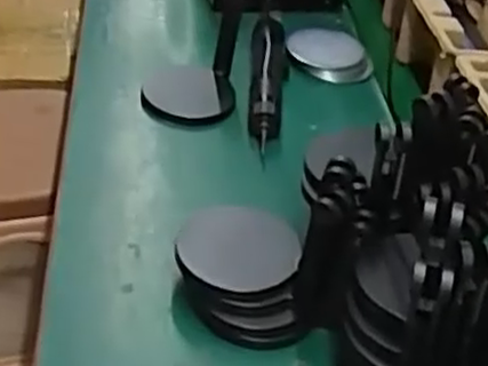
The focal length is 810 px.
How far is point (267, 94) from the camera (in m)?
0.910
